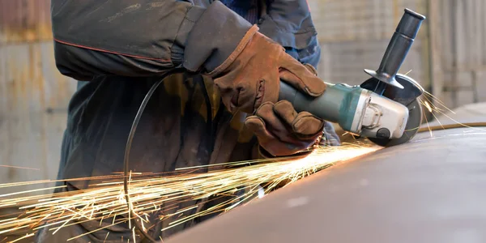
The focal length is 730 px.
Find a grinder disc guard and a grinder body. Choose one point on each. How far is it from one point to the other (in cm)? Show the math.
Grinder disc guard: pixel (402, 99), depth ~ 123.2 cm
Grinder body: pixel (352, 109), depth ~ 114.9 cm
Offset across the image ~ 9.9 cm
Depth offset = 123.2 - 114.9 = 8.3 cm
Distance = sqrt(offset across the image**2 + depth offset**2) = sqrt(9.9**2 + 8.3**2) = 12.9 cm
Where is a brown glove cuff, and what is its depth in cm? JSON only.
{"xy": [235, 52], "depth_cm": 113.7}
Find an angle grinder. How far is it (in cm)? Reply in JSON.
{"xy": [373, 96], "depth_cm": 115.9}
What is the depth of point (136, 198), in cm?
123.9
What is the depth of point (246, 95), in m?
1.164
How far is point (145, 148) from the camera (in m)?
1.292
